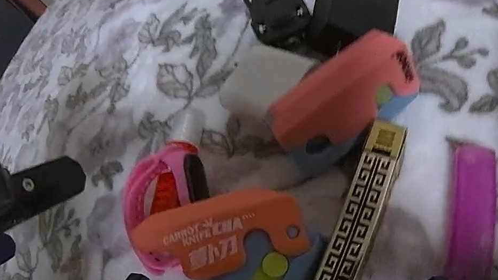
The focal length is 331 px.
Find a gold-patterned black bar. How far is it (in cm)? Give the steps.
Position in the image: (359, 216)
Endpoints: (342, 209), (380, 223)
Apparent span = sqrt((380 - 342)**2 + (223 - 209)**2) = 40 px
Actual span ~ 1.6 cm
Distance = focal length * actual span / apparent span = 331 * 1.6 / 40 = 13.2 cm
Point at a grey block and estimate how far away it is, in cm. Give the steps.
Position in the image: (262, 76)
Endpoints: (230, 112), (287, 52)
Apparent span = sqrt((287 - 230)**2 + (112 - 52)**2) = 83 px
Actual span ~ 4.3 cm
Distance = focal length * actual span / apparent span = 331 * 4.3 / 83 = 17.1 cm
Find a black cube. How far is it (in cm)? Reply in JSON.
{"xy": [356, 9], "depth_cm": 14.5}
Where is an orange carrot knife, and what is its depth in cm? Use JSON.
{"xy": [223, 232], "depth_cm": 12.7}
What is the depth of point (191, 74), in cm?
22.0
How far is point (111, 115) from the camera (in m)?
0.24
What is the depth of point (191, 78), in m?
0.22
